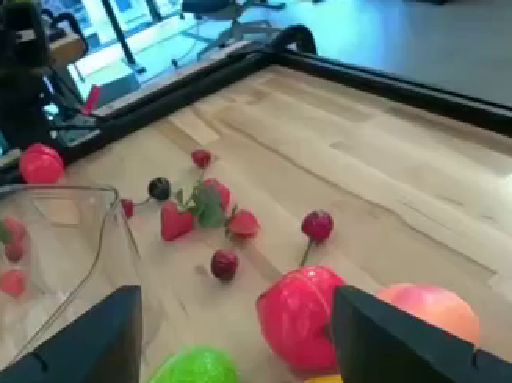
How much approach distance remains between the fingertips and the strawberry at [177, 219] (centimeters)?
33.5 centimeters

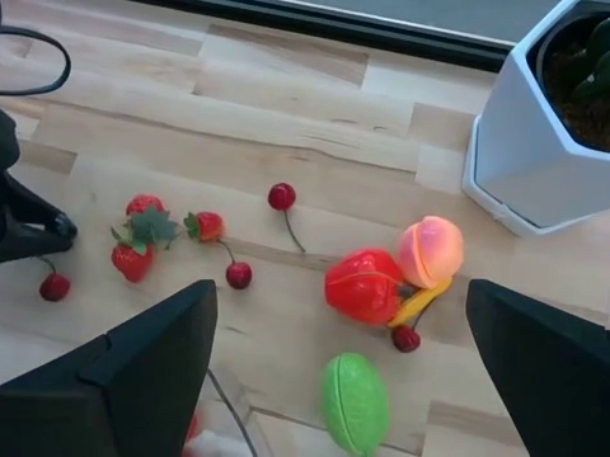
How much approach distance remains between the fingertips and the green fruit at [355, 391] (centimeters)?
13.4 centimeters

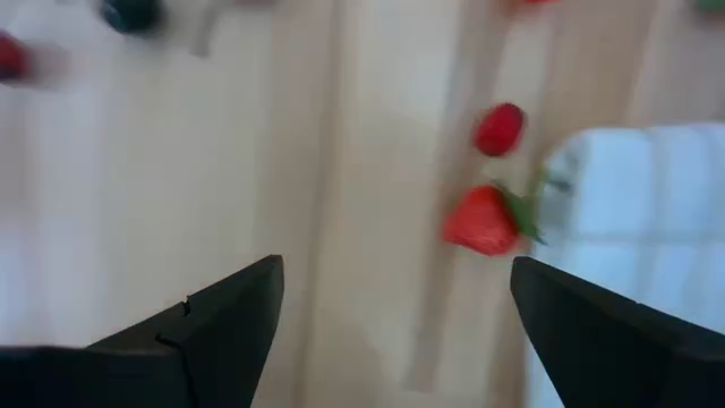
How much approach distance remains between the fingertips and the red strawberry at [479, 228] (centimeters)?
5.7 centimeters

